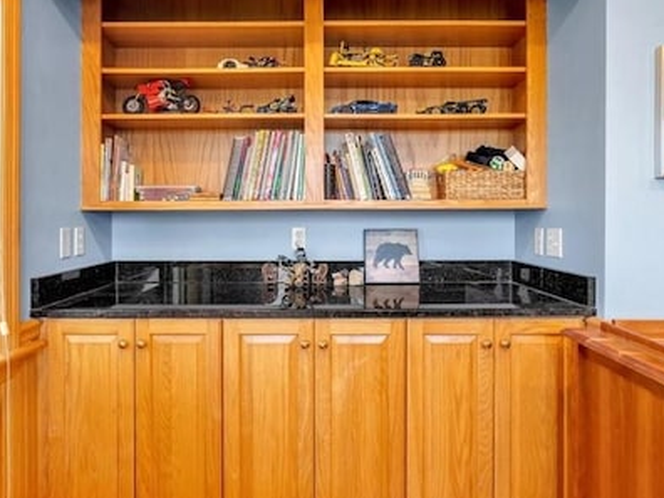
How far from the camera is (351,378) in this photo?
1969 mm

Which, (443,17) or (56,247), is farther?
(443,17)

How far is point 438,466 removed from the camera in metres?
2.00

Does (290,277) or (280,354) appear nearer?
(280,354)

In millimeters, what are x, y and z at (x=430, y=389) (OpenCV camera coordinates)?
(324, 466, 1983)

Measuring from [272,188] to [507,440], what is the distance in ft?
4.14

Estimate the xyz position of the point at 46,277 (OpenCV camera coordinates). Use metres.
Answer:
(-0.99, 0.10, 1.97)

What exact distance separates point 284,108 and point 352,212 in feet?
1.81

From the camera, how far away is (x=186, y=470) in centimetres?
197

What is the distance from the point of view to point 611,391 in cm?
180

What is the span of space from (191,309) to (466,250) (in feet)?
4.17

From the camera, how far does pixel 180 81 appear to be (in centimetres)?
238

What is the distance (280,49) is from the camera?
2.49m

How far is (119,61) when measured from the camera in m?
2.44

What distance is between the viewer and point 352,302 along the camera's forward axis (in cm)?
208

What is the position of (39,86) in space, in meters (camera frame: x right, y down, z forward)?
(-1.01, -0.56, 1.92)

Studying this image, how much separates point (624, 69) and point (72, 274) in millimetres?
2067

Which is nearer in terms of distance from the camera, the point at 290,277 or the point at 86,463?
the point at 86,463

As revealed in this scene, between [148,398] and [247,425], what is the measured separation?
0.34 m

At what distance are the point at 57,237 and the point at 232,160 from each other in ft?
2.41

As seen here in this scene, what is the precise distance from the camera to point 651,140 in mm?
1897
